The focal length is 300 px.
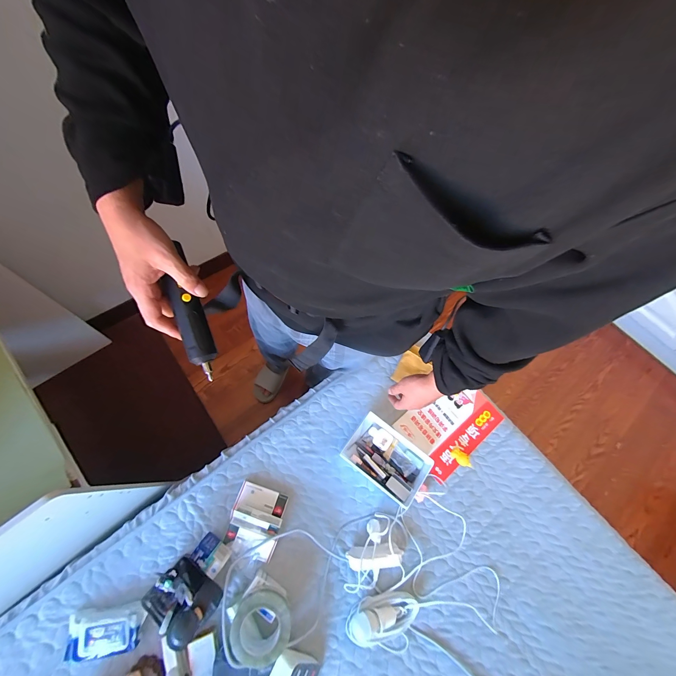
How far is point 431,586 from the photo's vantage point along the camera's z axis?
0.746 meters

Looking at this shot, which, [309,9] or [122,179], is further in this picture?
[122,179]

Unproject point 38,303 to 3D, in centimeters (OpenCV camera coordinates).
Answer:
(-106.4, -12.3, 104.9)

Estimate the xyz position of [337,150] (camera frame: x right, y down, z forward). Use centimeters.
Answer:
(0.0, -12.1, 19.0)

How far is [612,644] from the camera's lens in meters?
0.716

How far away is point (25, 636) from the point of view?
614 millimetres

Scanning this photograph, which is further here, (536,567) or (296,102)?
(536,567)

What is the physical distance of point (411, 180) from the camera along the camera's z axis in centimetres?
17.0

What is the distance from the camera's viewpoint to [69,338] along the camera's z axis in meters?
1.153

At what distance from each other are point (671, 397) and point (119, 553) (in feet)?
7.467

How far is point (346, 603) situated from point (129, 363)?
1.300 m

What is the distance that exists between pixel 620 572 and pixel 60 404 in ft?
6.285

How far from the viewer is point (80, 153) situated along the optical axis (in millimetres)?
316

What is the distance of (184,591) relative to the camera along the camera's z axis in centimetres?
60.8

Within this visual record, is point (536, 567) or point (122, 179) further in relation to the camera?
point (536, 567)

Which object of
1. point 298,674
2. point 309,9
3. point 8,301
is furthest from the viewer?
point 8,301

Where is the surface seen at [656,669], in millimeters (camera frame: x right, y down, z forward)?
(750, 782, 697)

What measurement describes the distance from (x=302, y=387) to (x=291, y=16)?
1162mm

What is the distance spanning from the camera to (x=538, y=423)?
1343 mm

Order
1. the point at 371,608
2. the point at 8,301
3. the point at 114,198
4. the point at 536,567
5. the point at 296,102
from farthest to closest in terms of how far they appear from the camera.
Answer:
the point at 8,301 → the point at 536,567 → the point at 371,608 → the point at 114,198 → the point at 296,102

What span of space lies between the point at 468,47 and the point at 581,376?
5.777 ft

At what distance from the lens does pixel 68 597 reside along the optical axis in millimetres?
646

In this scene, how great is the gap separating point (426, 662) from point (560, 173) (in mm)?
992
